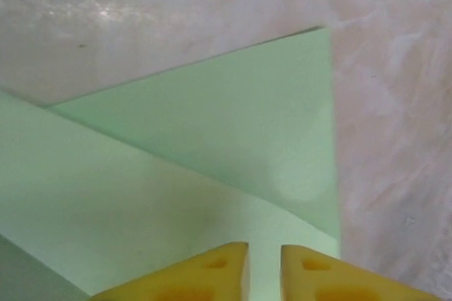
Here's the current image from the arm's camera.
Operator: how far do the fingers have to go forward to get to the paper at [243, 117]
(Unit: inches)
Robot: 0.5
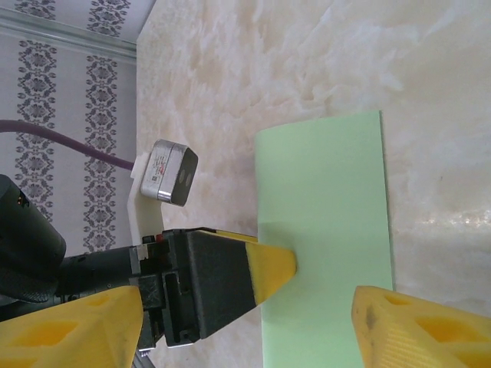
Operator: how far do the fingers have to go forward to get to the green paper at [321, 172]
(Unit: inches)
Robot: 5.2
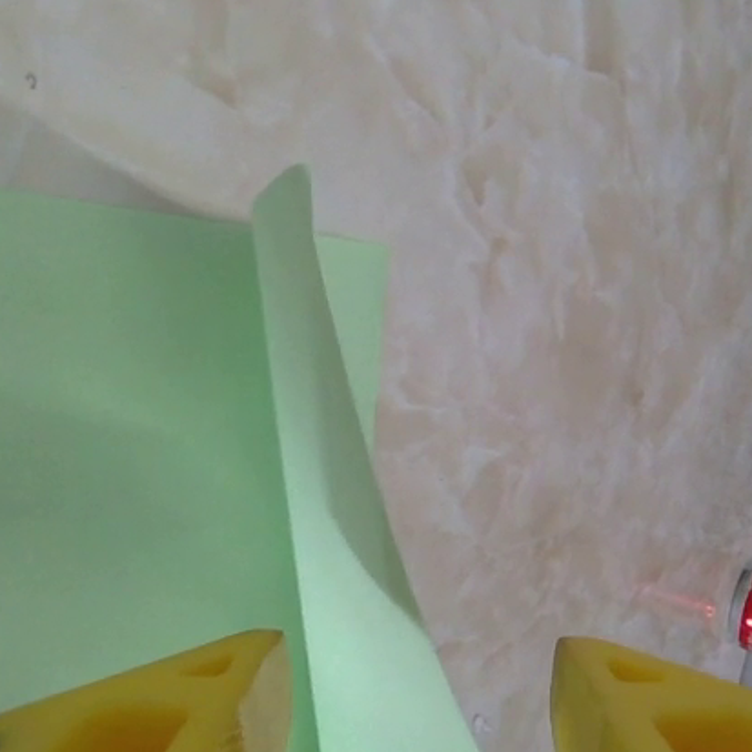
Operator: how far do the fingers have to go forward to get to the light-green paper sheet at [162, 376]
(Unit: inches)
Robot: 2.2
